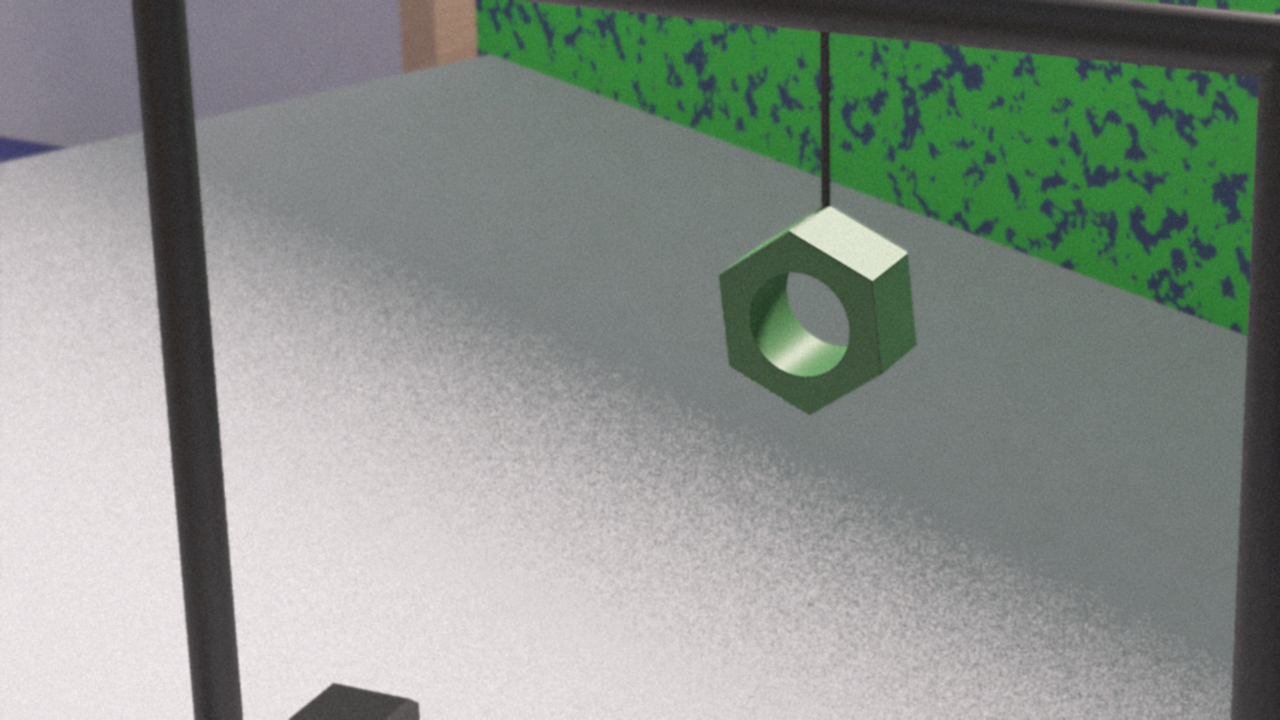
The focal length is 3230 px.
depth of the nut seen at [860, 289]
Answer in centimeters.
72.0cm.
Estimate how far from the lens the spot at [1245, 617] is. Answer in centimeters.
72.2cm.
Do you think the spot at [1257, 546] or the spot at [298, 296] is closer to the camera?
The spot at [1257, 546].
